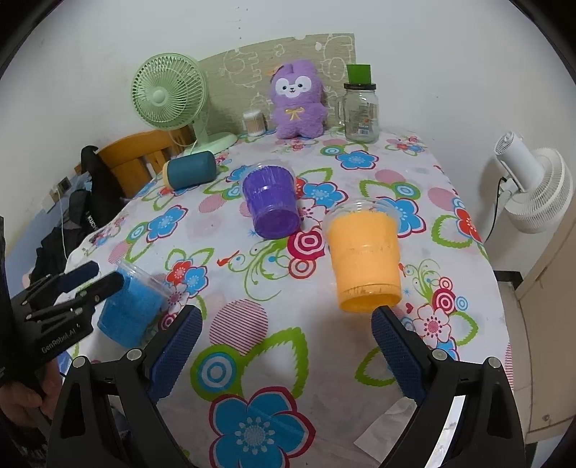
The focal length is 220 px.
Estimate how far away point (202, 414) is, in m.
0.140
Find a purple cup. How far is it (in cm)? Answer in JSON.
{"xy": [269, 190], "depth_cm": 24.7}
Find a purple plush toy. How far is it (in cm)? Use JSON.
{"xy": [301, 112], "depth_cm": 46.3}
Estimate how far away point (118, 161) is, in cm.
75.1
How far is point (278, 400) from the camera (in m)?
0.145
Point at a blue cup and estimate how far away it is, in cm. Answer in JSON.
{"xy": [129, 311], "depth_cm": 17.5}
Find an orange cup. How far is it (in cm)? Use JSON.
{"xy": [360, 229], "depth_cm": 17.0}
